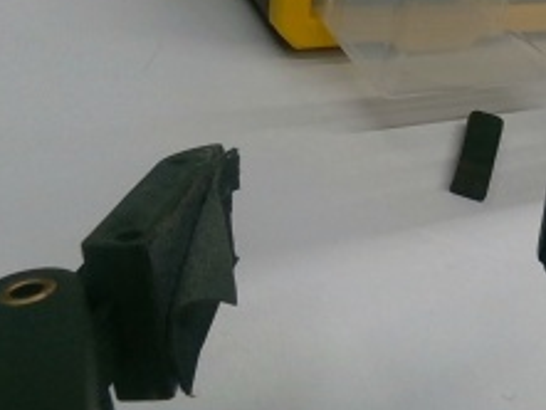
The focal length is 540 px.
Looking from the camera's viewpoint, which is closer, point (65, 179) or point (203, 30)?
point (65, 179)

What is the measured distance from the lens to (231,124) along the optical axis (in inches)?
10.06

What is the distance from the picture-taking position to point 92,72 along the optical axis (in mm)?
282

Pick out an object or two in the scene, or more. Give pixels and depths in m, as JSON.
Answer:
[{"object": "table", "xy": [468, 300], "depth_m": 0.184}]

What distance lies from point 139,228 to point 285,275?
11.2cm

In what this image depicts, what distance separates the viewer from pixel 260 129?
255 millimetres

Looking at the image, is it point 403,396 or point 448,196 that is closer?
point 403,396

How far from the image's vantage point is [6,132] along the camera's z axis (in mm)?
242

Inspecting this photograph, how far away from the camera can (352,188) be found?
22.7 cm

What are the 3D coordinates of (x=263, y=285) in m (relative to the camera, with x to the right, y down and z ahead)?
(-0.003, 0.028, 0.186)

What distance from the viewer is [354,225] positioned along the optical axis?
210mm

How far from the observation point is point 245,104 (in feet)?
0.88

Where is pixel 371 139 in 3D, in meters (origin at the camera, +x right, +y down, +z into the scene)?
(0.048, -0.031, 0.255)

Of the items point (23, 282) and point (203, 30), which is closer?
point (23, 282)

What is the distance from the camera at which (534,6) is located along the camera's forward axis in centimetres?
22.6

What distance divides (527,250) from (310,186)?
0.306 feet

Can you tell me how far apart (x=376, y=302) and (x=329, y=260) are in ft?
0.08

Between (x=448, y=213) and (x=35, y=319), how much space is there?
180 mm
